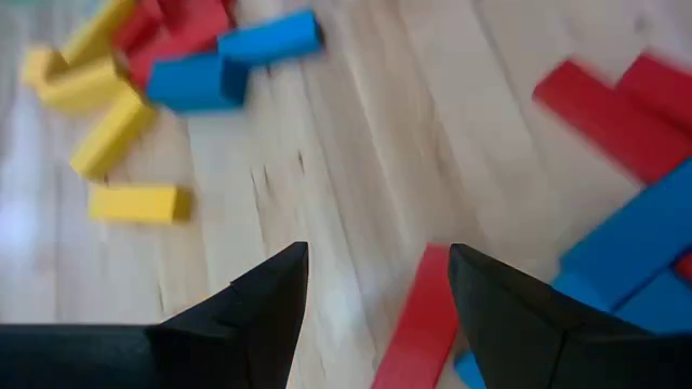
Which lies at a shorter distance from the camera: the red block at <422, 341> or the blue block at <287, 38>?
That's the red block.
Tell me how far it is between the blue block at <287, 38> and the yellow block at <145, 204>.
15 cm
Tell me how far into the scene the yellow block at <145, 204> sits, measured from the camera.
I'd estimate 24 cm.
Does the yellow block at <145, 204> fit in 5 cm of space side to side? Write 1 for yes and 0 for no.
1
